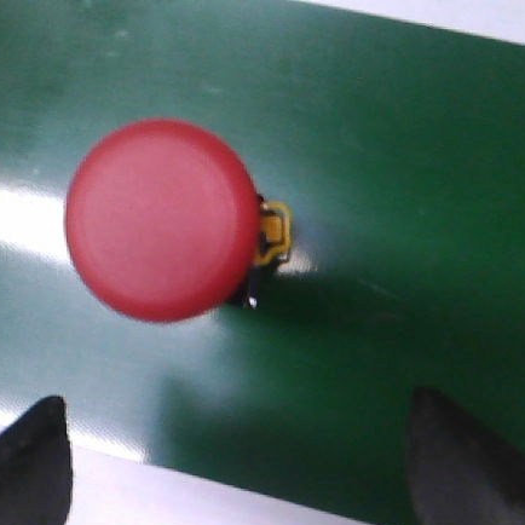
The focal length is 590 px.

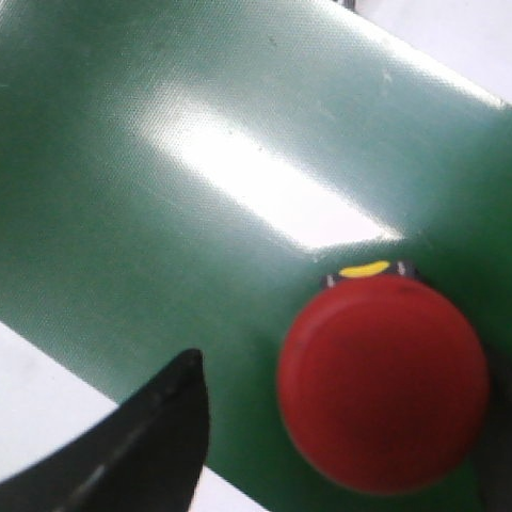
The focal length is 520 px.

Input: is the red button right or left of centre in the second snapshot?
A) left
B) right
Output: B
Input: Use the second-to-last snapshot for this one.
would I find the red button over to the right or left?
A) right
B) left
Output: B
